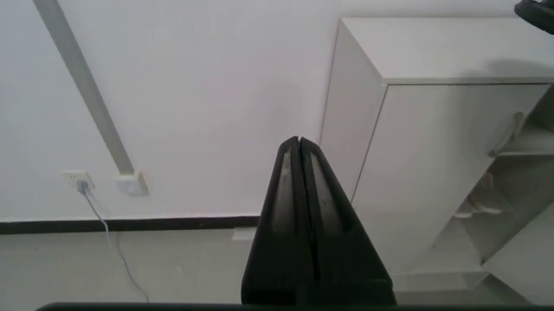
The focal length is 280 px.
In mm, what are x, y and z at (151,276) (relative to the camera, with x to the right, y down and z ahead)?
(-432, 416, 1006)

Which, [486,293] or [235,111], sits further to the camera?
[486,293]

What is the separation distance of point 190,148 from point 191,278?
0.482 metres

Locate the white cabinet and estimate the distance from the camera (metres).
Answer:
[407, 52], 0.462 metres

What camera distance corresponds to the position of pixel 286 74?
0.708 m

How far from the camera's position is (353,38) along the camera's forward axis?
20.74 inches

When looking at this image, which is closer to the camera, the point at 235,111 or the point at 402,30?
the point at 402,30

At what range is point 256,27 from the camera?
2.070ft

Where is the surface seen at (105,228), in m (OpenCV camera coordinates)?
(-0.652, 0.268, 1.099)

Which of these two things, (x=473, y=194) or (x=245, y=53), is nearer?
(x=245, y=53)

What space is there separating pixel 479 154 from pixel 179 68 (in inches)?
26.01

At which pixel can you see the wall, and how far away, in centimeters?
(199, 95), 73.6 centimeters

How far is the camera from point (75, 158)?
0.865 meters

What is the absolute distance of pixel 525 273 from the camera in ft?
2.623

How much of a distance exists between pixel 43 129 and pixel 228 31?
0.589 m

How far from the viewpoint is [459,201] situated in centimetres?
62.4

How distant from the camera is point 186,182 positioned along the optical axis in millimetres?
962

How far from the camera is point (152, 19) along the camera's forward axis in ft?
1.992

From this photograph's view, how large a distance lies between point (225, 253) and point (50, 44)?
0.814 m
